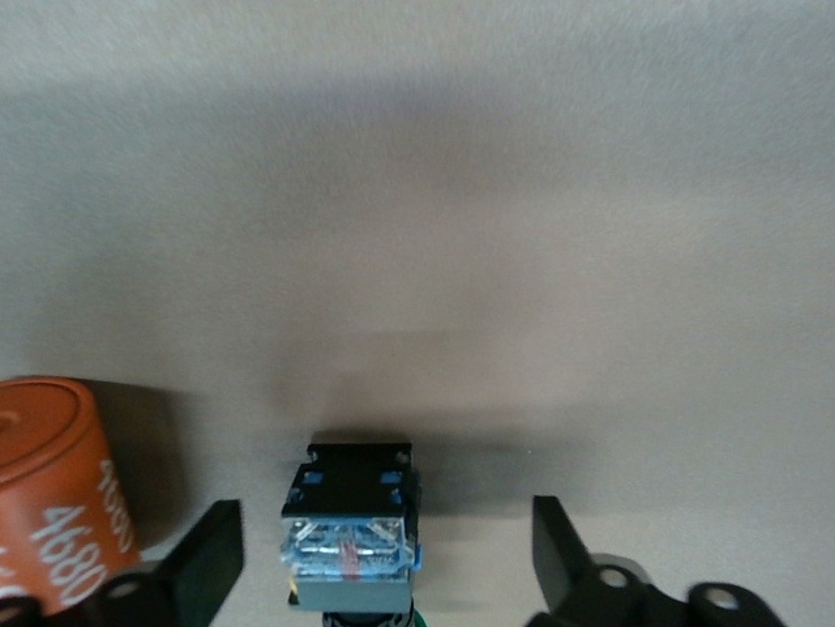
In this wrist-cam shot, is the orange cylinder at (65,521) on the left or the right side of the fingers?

left

